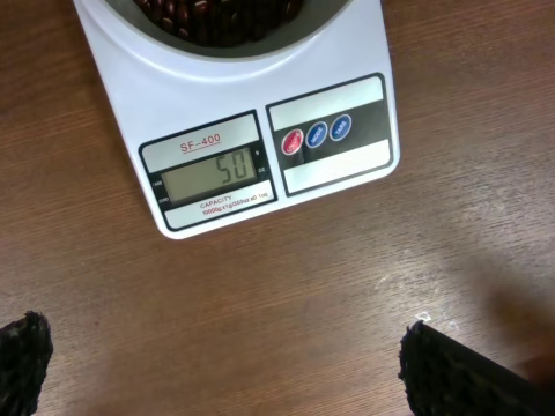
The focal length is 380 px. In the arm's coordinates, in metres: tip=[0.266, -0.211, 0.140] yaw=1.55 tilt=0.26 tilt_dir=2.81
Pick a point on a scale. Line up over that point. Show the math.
Scale: pixel (259, 131)
Where the gripper would land: (213, 218)
Gap right in the image ≈ 0.025 m
Gap up in the image ≈ 0.052 m
Image right, in the arm's axes = (cos(yaw), sin(yaw)) = (cos(1.55), sin(1.55)) = (0.021, 1.000)
Image up, in the arm's axes = (-sin(yaw), cos(yaw)) = (-1.000, 0.021)
Move = gap right * image right + gap up * image up = 0.025 * (0.021, 1.000) + 0.052 * (-1.000, 0.021) = (-0.051, 0.026) m
Target = tip + move = (0.266, -0.211) + (-0.051, 0.026) = (0.215, -0.185) m
Distance to move = sqrt((-0.051)^2 + 0.026^2) = 0.057 m
Lined up before moving (within 0.02 m)? 0.057 >= 0.02, so no
